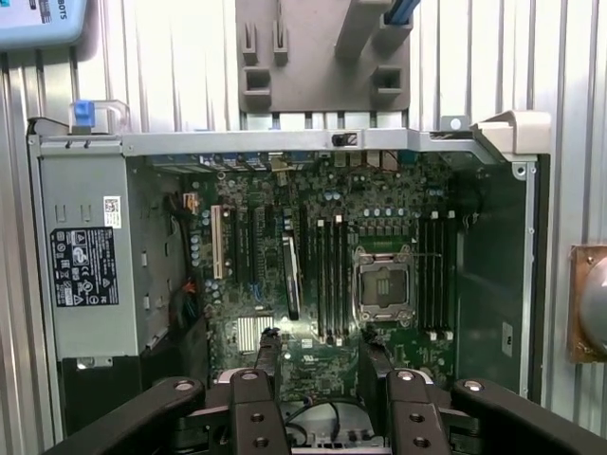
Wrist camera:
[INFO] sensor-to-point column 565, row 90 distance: 46.9 centimetres
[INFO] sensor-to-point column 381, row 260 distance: 45.2 centimetres
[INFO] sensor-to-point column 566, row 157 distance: 47.4 centimetres
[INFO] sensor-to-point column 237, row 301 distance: 45.4 centimetres
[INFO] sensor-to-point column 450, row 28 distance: 45.4 centimetres
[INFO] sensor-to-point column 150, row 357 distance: 31.7 centimetres
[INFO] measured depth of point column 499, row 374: 36.3 centimetres
